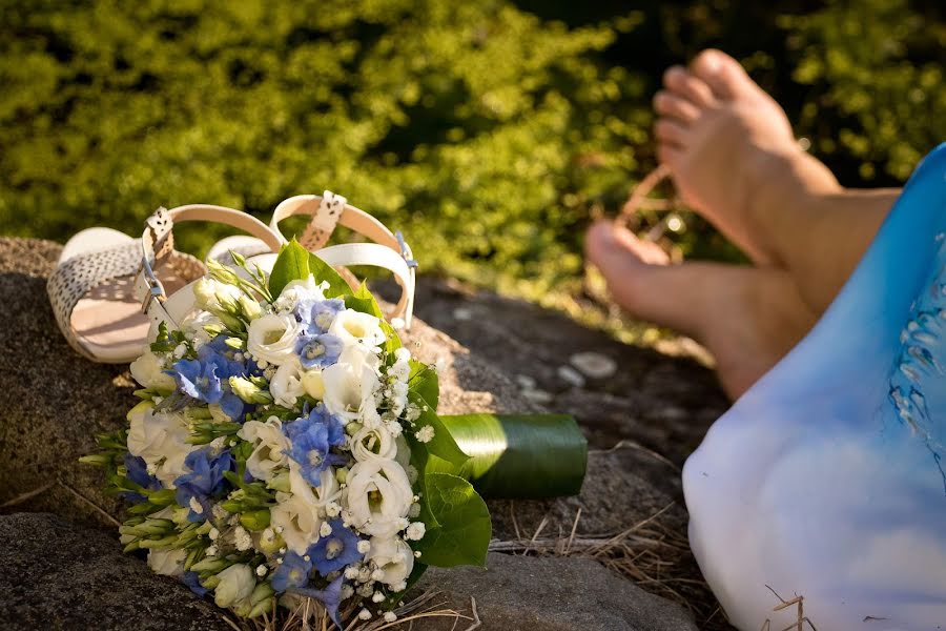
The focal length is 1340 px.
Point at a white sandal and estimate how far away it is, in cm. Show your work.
Position in the image: (130, 280)
Endpoints: (59, 326), (244, 212)
Span in pixels = sqrt((244 - 59)**2 + (326 - 212)**2) = 217 px
Real span ~ 15.0 cm
Depth = focal length * real span / span in pixels = 1340 * 15.0 / 217 = 92.6 cm
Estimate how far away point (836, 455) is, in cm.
84.1
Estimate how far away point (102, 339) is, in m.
0.912
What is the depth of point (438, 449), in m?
0.758
